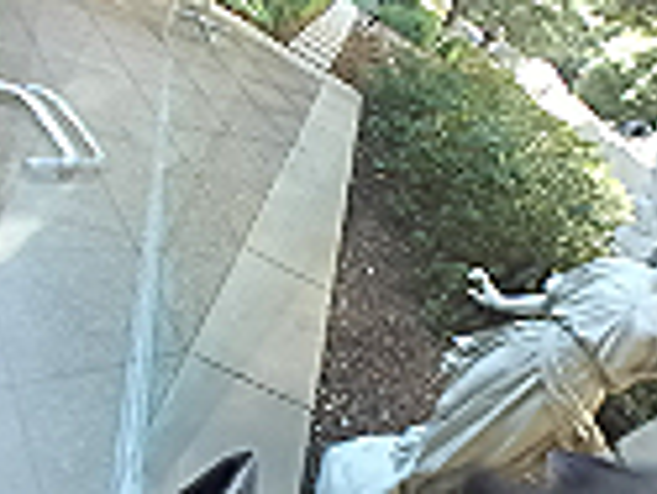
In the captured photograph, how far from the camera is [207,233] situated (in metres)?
1.825

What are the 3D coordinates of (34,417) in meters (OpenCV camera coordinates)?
(-0.657, 0.383, 1.086)

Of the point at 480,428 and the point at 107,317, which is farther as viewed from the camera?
the point at 107,317

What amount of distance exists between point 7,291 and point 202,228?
0.695 meters

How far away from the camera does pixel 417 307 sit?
2.335 metres

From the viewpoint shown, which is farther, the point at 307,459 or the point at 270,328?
the point at 270,328

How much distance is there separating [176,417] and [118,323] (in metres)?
0.308

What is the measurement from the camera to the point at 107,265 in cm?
144.4

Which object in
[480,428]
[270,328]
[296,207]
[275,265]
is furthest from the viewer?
[296,207]

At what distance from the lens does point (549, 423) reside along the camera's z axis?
0.925 m

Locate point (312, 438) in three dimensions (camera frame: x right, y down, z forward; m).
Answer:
(-0.049, 0.606, 1.498)

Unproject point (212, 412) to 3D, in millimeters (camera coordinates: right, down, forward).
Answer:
(-331, 477, 1376)

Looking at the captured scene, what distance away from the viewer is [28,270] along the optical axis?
1309mm

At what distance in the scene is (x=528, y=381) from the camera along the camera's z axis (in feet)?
3.038

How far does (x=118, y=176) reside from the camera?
5.353 ft

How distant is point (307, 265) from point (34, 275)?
1042mm

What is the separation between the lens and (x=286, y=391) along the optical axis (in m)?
1.559

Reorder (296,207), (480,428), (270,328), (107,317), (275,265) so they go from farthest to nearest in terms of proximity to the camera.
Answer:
(296,207), (275,265), (270,328), (107,317), (480,428)

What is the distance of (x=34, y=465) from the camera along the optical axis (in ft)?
3.354

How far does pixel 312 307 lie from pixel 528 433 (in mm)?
1075

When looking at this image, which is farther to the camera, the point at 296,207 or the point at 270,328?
the point at 296,207

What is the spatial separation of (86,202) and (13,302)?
0.427 metres

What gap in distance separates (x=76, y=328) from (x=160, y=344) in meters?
0.232
